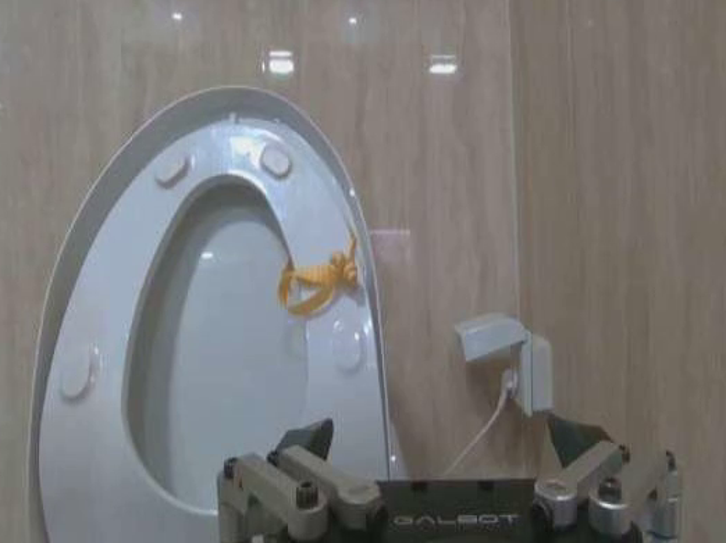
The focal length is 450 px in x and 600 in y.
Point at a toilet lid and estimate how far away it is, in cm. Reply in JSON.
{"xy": [175, 367], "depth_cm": 56.7}
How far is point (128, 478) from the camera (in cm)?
48.7
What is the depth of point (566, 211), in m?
0.690
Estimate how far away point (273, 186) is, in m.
0.580
